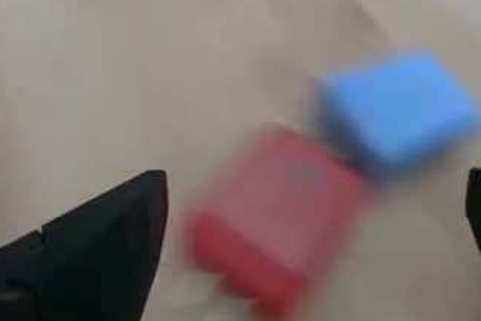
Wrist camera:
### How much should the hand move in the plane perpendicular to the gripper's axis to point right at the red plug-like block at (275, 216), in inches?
left 0.4 inches / down 1.3 inches

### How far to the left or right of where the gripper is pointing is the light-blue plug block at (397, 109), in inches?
right 1.6 inches

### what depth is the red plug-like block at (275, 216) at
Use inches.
approximately 6.3 inches

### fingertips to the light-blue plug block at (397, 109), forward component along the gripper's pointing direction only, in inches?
approximately 3.3 inches

